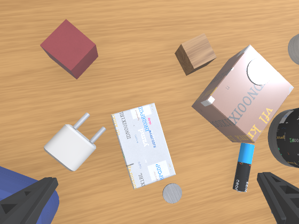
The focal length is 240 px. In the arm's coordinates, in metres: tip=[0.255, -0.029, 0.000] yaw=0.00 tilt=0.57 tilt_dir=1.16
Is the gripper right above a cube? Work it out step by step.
Cube: pixel (195, 54)
Spot straight below the gripper: (138, 160)
Gap right in the image ≈ 0.057 m
Gap up in the image ≈ 0.096 m
Image right, in the arm's axes = (cos(yaw), sin(yaw)) = (cos(0.00), sin(0.00)) = (1.000, 0.000)
Image up, in the arm's axes = (-sin(yaw), cos(yaw)) = (0.000, 1.000)
Move = gap right × image right + gap up × image up = 0.057 × (1.000, 0.000) + 0.096 × (0.000, 1.000) = (0.057, 0.096) m
Goal = tip + move = (0.255, -0.029) + (0.057, 0.096) = (0.312, 0.067) m
Distance to move = √(0.057² + 0.096²) = 0.112 m
Lined up (within 0.02 m)? 0.112 ≥ 0.02, so no
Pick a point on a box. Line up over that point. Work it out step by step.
Box: pixel (143, 145)
Spot straight below the gripper: (138, 160)
Gap right in the image ≈ 0.004 m
Gap up in the image ≈ 0.012 m
Image right, in the arm's axes = (cos(yaw), sin(yaw)) = (cos(0.00), sin(0.00)) = (1.000, 0.000)
Image up, in the arm's axes = (-sin(yaw), cos(yaw)) = (0.000, 1.000)
Move = gap right × image right + gap up × image up = 0.004 × (1.000, 0.000) + 0.012 × (0.000, 1.000) = (0.004, 0.012) m
Goal = tip + move = (0.255, -0.029) + (0.004, 0.012) = (0.259, -0.017) m
Distance to move = √(0.004² + 0.012²) = 0.013 m
Lined up before moving (within 0.02 m)? 0.013 < 0.02, so yes
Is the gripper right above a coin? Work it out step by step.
Coin: pixel (172, 193)
Spot straight below the gripper: (138, 160)
Gap right in the image ≈ 0.037 m
Gap up in the image ≈ -0.039 m
Image right, in the arm's axes = (cos(yaw), sin(yaw)) = (cos(0.00), sin(0.00)) = (1.000, 0.000)
Image up, in the arm's axes = (-sin(yaw), cos(yaw)) = (0.000, 1.000)
Move = gap right × image right + gap up × image up = 0.037 × (1.000, 0.000) + (-0.039) × (0.000, 1.000) = (0.037, -0.039) m
Goal = tip + move = (0.255, -0.029) + (0.037, -0.039) = (0.292, -0.068) m
Distance to move = √(0.037² + (-0.039)²) = 0.054 m
Lined up (within 0.02 m)? 0.054 ≥ 0.02, so no
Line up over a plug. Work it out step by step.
Plug: pixel (72, 145)
Spot straight below the gripper: (138, 160)
Gap right in the image ≈ -0.053 m
Gap up in the image ≈ 0.013 m
Image right, in the arm's axes = (cos(yaw), sin(yaw)) = (cos(0.00), sin(0.00)) = (1.000, 0.000)
Image up, in the arm's axes = (-sin(yaw), cos(yaw)) = (0.000, 1.000)
Move = gap right × image right + gap up × image up = -0.053 × (1.000, 0.000) + 0.013 × (0.000, 1.000) = (-0.053, 0.013) m
Goal = tip + move = (0.255, -0.029) + (-0.053, 0.013) = (0.202, -0.016) m
Distance to move = √((-0.053)² + 0.013²) = 0.055 m
Lined up before moving (within 0.02 m)? 0.055 ≥ 0.02, so no
